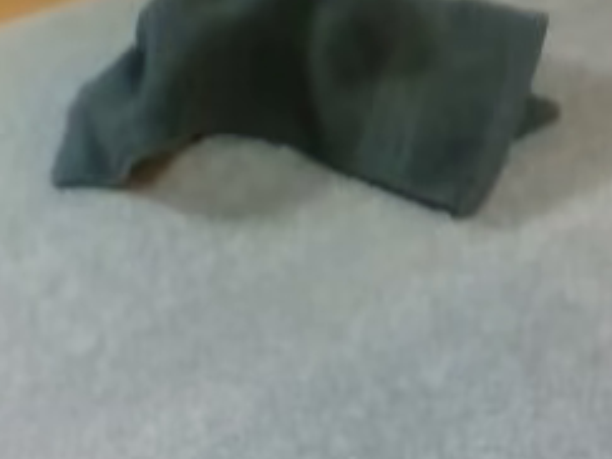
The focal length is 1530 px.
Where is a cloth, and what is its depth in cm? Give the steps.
Pixel: (396, 84)
Opposite edges: (109, 67), (536, 99)
Span in the image = √((536 − 109)² + (99 − 67)²) = 428 px
Actual span ≈ 19.3 cm
Depth = focal length × actual span ÷ span in the image = 1530 × 19.3 ÷ 428 = 69.0 cm
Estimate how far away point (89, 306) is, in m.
0.607
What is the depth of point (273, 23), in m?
0.681
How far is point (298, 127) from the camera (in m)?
0.694
